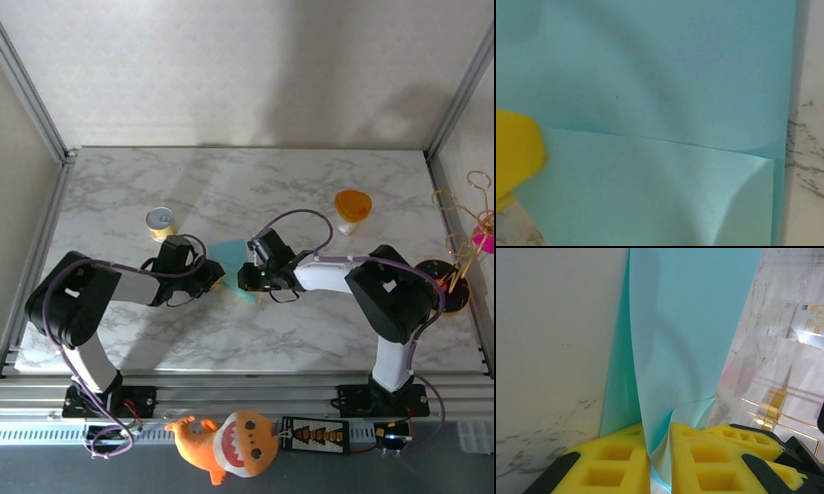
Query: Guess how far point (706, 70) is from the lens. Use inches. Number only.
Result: 3.5
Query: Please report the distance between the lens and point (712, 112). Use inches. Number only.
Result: 3.5
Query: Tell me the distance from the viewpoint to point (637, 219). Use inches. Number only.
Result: 4.0
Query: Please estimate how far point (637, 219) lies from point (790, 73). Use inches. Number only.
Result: 2.2
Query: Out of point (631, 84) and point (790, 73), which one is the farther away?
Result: point (631, 84)
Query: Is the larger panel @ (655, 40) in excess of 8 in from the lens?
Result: no
